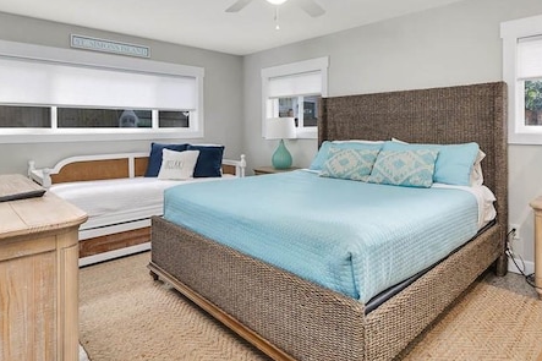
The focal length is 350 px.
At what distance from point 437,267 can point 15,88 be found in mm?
4330

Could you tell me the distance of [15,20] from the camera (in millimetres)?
3678

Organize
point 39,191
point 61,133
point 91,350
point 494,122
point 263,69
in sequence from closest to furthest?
point 39,191
point 91,350
point 494,122
point 61,133
point 263,69

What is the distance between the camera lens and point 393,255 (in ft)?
5.59

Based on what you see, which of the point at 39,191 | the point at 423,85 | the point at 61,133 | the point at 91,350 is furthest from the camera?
the point at 61,133

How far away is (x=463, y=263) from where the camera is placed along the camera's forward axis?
2.28 meters

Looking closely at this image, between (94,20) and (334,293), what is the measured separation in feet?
12.6

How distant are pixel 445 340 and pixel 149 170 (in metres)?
3.72

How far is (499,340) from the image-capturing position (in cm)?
205

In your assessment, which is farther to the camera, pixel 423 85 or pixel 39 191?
pixel 423 85

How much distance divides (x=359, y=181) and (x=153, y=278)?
192cm

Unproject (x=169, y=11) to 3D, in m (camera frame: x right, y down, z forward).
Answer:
(-1.02, -1.71, 3.47)

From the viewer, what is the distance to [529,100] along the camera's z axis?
9.46 feet

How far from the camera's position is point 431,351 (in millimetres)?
1978

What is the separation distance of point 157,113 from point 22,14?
1783 mm

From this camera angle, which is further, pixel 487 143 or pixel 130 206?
pixel 130 206

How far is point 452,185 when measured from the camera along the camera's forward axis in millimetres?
2782

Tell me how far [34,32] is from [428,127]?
423 cm

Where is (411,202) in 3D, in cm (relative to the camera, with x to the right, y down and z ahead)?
(89, 13, 219)

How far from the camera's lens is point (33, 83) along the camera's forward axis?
12.8ft

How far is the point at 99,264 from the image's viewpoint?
3442 millimetres

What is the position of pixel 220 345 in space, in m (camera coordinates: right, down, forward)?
(-0.28, 0.94, 2.13)

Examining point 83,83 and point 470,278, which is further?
point 83,83
